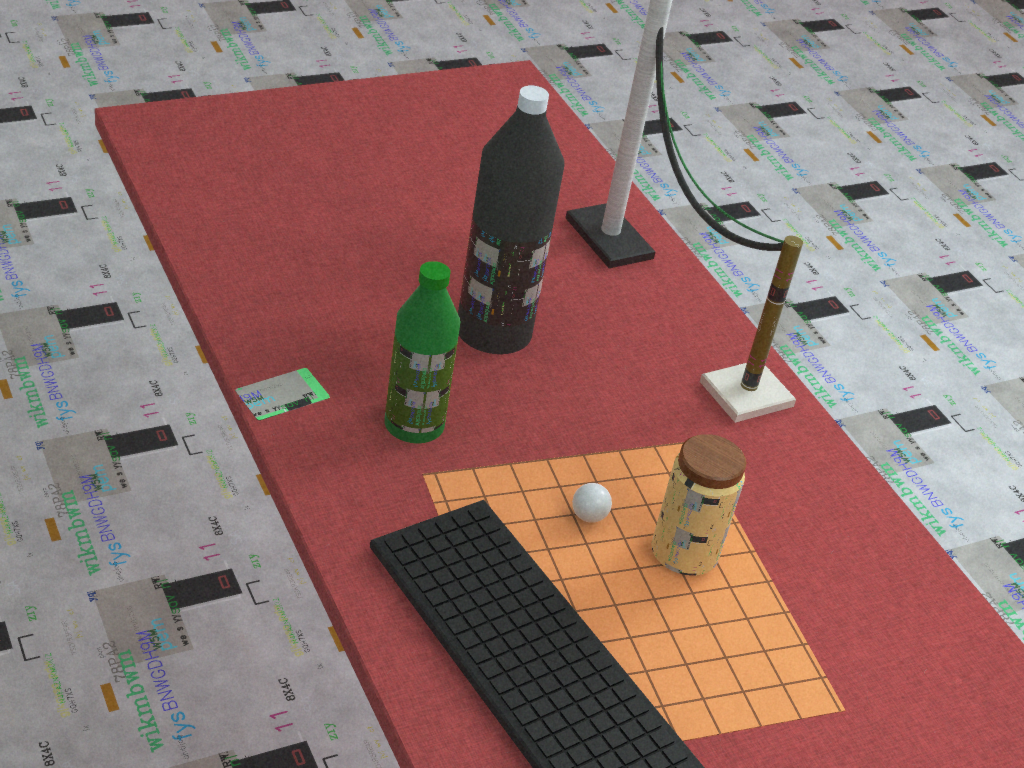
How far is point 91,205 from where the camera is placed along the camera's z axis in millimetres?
3018

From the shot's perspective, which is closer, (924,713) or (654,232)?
(924,713)

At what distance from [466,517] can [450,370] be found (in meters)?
0.16

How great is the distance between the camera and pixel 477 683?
1445 millimetres

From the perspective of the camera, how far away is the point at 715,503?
1528 mm

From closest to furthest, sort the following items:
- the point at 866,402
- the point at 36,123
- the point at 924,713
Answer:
the point at 924,713 → the point at 866,402 → the point at 36,123

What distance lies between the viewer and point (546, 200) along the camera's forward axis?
5.569 ft

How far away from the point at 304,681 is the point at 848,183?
1.78 meters

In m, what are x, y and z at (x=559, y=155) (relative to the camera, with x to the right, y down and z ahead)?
(0.050, -0.238, 1.692)

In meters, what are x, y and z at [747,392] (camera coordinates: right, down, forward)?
(0.262, 0.009, 1.807)

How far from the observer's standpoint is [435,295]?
1.59 m

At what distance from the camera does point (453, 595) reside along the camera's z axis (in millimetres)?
1514

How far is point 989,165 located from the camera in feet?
11.79

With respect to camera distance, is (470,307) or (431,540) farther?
(470,307)

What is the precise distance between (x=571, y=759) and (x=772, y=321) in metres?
0.57

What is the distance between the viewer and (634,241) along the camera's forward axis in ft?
6.56

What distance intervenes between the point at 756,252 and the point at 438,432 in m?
1.64

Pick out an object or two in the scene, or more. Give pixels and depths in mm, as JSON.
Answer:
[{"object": "card", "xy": [282, 394], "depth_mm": 1718}, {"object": "jar", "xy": [699, 504], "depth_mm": 1530}]
